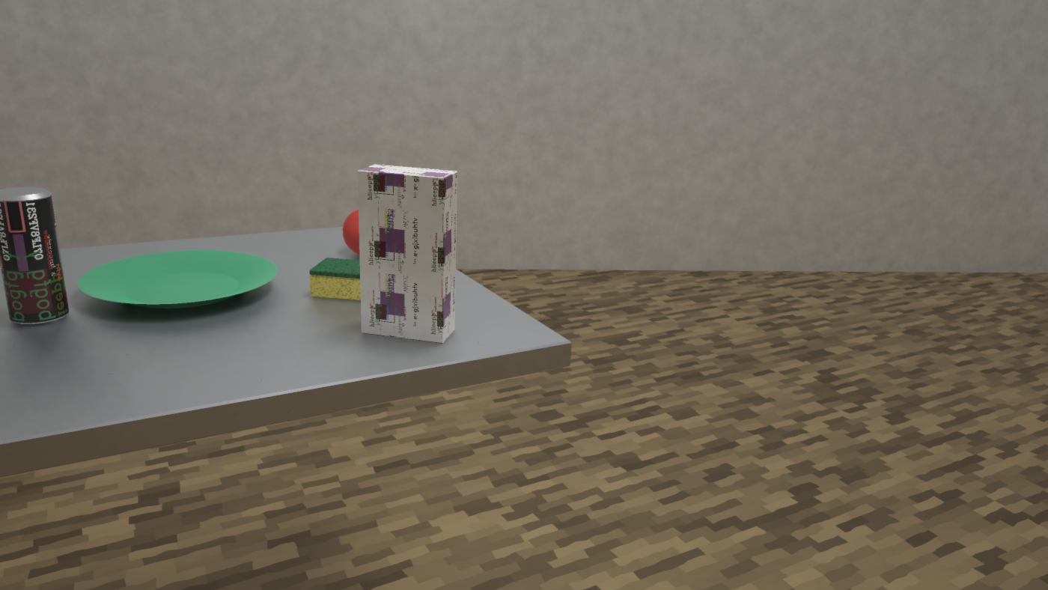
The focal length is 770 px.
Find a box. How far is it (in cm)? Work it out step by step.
Location: (407, 251)
Edge pixels: (404, 338), (407, 167)
Span in the image = sqrt((407 - 404)^2 + (338 - 167)^2) = 171 px
True span ≈ 17.5 cm
Distance = focal length * true span / span in the image = 770 * 17.5 / 171 = 78.8 cm
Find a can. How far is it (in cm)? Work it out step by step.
Location: (31, 257)
Edge pixels: (19, 187), (40, 325)
Span in the image = sqrt((40 - 19)^2 + (325 - 187)^2) = 140 px
True span ≈ 13.8 cm
Distance = focal length * true span / span in the image = 770 * 13.8 / 140 = 75.9 cm
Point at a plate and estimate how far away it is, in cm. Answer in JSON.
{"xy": [177, 278], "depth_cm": 94.2}
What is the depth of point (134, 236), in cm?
332.8
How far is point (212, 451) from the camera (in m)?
1.948
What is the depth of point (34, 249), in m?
0.764
